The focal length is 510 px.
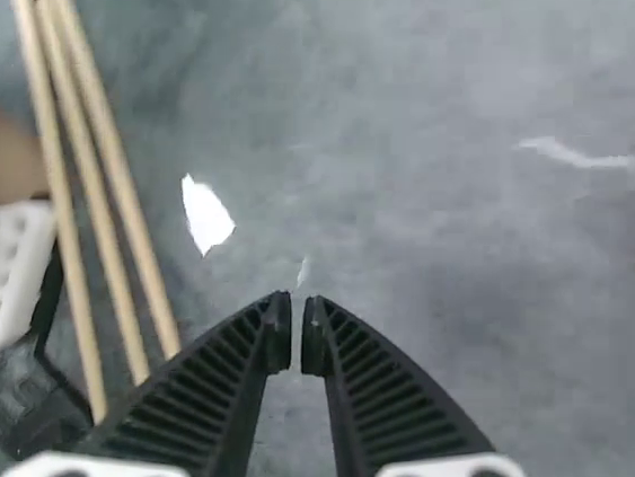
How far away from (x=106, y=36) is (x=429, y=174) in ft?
0.44

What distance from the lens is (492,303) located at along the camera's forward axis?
7.63 inches

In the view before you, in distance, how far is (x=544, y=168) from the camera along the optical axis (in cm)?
19.1

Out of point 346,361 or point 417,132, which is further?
point 417,132

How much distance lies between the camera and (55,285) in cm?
20.3

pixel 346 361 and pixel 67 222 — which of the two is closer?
pixel 346 361

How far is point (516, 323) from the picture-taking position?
19.4cm

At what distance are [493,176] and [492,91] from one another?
32mm

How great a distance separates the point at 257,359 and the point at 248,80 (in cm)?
12.1

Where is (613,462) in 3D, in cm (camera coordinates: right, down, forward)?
(11.3, 8.6, 19.4)

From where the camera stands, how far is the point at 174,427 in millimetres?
87

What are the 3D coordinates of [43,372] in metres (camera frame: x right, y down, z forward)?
(-0.107, 0.052, 0.204)

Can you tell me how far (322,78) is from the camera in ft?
0.64

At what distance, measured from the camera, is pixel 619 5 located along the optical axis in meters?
0.19

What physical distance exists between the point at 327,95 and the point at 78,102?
9.6cm

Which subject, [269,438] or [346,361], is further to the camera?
[269,438]

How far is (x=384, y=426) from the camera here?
0.09 m

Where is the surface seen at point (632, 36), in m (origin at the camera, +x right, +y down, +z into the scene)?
(0.119, -0.076, 0.187)

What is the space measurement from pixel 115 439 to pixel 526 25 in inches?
7.50

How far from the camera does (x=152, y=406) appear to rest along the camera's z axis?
9.1 centimetres

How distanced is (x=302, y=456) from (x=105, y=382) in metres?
0.08
